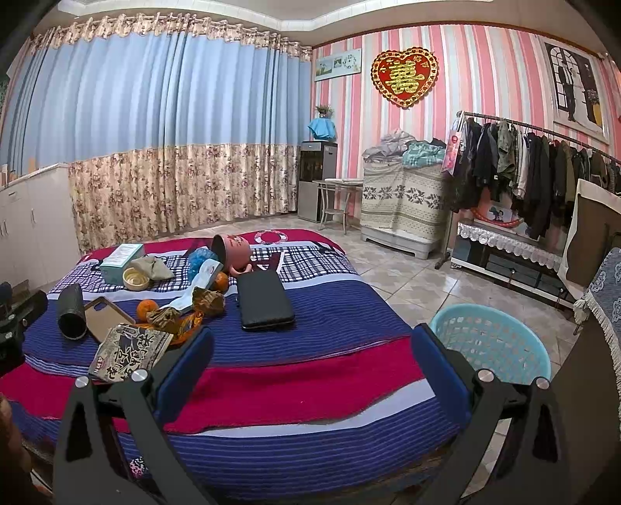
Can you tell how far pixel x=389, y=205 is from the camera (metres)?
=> approximately 2.023 metres
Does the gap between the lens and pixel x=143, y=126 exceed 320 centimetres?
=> no
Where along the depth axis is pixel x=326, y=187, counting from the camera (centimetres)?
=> approximately 273.7 centimetres
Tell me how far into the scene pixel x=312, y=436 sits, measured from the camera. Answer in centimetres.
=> approximately 17.7 centimetres
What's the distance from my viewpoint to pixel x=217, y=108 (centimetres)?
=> approximately 210.5 centimetres
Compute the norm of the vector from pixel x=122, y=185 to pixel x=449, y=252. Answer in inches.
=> approximately 125.9 inches
